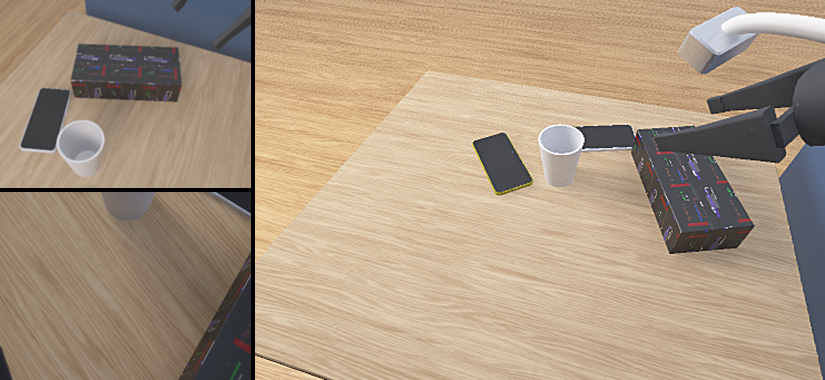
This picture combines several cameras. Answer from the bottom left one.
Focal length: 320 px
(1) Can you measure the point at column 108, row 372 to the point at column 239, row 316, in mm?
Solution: 141 mm
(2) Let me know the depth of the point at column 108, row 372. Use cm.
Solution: 32.6 cm
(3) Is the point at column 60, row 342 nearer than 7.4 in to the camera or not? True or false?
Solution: False
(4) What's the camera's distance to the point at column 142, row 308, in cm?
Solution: 34.4 cm
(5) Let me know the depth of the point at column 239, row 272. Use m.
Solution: 0.353 m
